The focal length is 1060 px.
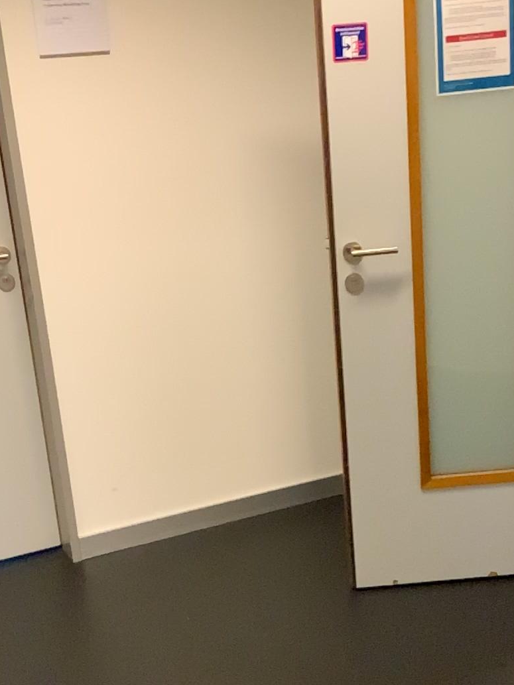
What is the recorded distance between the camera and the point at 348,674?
267cm

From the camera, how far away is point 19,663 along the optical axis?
2.84 meters

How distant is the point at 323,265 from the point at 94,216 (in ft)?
2.48

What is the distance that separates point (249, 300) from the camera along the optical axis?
357cm

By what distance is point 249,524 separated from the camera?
3.62 metres

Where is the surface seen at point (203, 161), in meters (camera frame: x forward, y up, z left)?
(3.41, 0.58, 0.17)

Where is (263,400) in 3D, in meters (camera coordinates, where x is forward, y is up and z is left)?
(3.67, -0.20, -0.02)

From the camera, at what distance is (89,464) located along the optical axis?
3451mm

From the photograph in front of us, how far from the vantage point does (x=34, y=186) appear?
10.4ft

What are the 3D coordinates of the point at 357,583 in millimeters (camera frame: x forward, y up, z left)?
(3059, -705, -295)

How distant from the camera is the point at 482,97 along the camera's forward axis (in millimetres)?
2805

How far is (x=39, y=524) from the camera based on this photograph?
3536 mm

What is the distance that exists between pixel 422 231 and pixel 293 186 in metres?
0.80

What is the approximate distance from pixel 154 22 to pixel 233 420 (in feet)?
4.31

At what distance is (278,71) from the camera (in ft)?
11.4
